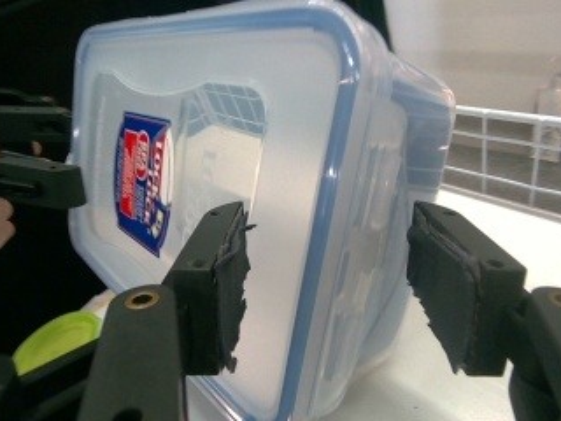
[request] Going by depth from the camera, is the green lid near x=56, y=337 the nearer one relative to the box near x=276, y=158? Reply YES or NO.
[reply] NO
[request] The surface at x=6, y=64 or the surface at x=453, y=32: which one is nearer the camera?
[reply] the surface at x=6, y=64
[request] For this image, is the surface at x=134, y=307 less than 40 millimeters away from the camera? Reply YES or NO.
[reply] NO
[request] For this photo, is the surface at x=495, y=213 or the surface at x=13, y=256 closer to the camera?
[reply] the surface at x=495, y=213
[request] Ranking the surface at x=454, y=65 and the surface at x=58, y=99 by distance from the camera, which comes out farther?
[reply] the surface at x=454, y=65
